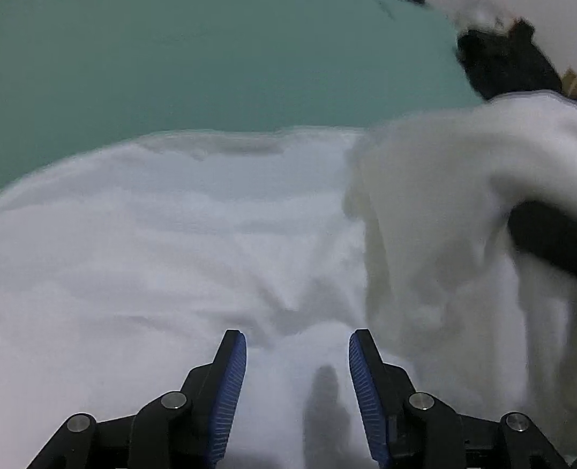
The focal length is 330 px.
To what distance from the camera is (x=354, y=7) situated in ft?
2.07

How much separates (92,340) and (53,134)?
0.18 meters

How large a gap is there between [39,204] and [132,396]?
138 mm

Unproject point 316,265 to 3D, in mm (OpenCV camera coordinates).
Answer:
(17, 19, 205)

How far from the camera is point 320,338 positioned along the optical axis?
0.18 m

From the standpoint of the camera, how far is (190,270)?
182mm

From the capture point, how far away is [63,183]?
7.41 inches

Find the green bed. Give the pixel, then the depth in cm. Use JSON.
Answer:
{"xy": [194, 61], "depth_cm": 32.3}

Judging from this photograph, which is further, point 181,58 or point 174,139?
point 181,58

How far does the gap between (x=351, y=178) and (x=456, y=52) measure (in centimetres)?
70.0

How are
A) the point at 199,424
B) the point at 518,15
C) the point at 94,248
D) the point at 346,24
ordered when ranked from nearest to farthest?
the point at 199,424 → the point at 94,248 → the point at 346,24 → the point at 518,15

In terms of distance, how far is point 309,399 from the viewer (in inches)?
6.36

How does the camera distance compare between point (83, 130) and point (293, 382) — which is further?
point (83, 130)

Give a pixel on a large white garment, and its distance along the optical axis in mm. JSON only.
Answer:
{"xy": [131, 267], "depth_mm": 172}

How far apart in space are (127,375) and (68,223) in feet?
0.33

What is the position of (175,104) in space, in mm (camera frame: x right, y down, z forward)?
(-103, -119, 273)

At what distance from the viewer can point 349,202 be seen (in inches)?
9.54

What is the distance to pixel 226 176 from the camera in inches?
8.93

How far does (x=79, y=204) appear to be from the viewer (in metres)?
0.18
